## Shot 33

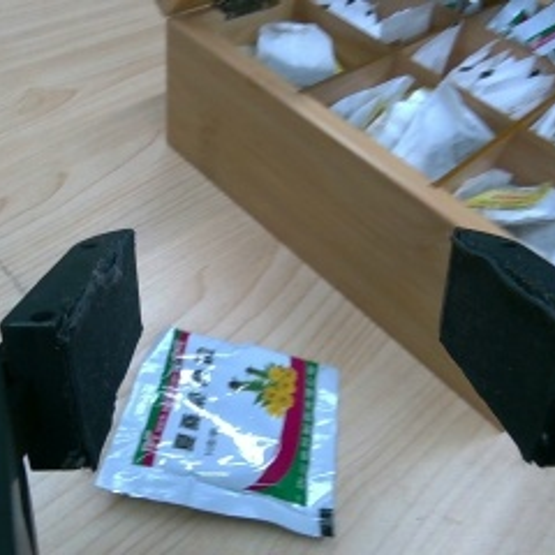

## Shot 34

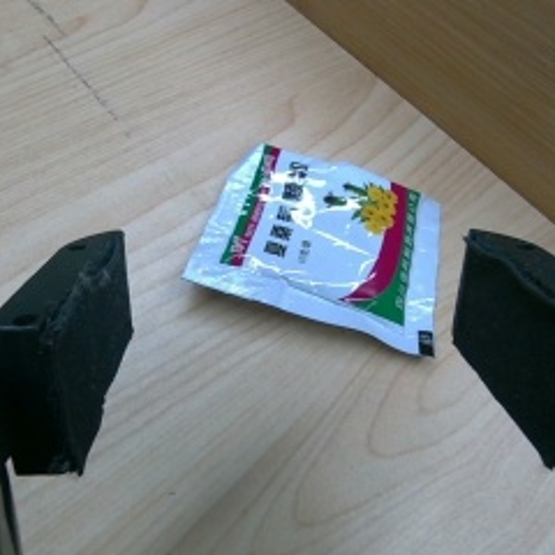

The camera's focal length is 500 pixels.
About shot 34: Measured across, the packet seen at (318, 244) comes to 0.081 m.
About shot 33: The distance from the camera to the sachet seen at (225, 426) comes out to 0.187 m.
